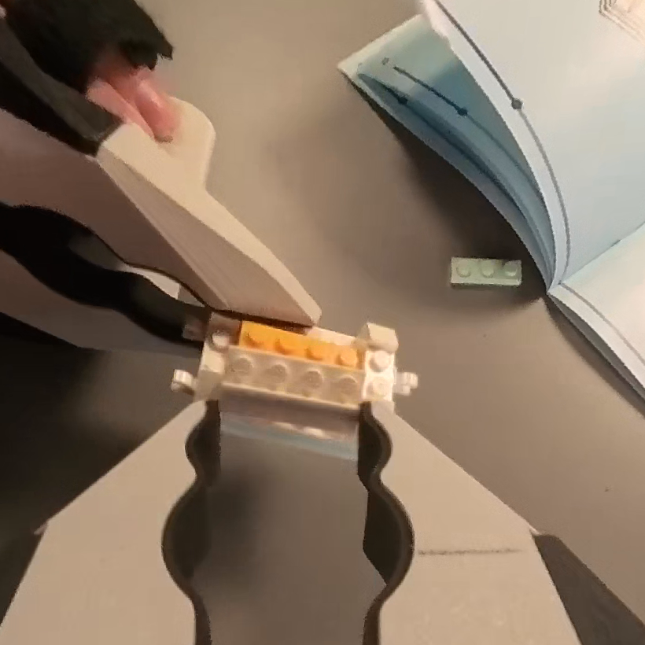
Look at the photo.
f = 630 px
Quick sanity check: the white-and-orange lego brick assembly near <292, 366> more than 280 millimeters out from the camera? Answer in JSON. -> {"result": false}
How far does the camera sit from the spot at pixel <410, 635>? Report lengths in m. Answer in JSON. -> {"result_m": 0.072}
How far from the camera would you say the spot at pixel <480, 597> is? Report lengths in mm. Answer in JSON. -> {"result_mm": 78}
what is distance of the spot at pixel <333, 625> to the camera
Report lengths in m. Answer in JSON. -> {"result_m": 0.181}
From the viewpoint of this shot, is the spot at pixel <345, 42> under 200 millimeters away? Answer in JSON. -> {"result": false}
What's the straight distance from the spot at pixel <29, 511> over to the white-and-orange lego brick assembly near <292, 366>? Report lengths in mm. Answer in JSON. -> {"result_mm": 108}
